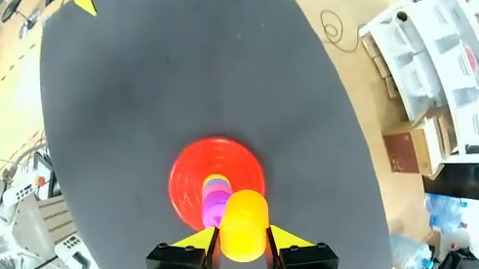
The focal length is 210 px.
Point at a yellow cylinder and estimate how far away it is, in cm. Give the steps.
Position in the image: (245, 223)
Edges: (220, 226), (268, 226)
Span in pixels = 268 - 220 = 48 px
Actual span ≈ 3.0 cm
Depth = focal length × actual span / span in pixels = 210 × 3.0 / 48 = 13.1 cm
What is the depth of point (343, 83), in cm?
120.6
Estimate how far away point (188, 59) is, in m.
0.361
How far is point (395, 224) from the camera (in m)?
1.302
